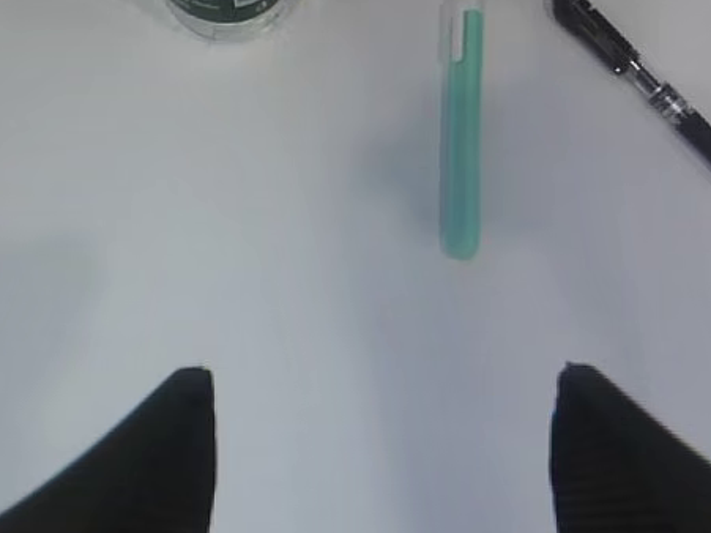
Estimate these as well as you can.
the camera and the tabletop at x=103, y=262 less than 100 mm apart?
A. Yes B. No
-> B. No
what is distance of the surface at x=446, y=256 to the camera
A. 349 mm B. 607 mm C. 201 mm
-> A. 349 mm
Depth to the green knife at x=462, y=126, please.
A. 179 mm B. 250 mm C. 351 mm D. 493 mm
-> C. 351 mm
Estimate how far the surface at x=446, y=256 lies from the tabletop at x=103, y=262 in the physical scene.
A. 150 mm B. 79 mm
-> A. 150 mm
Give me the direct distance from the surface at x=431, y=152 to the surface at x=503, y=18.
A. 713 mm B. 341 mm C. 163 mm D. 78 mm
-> D. 78 mm
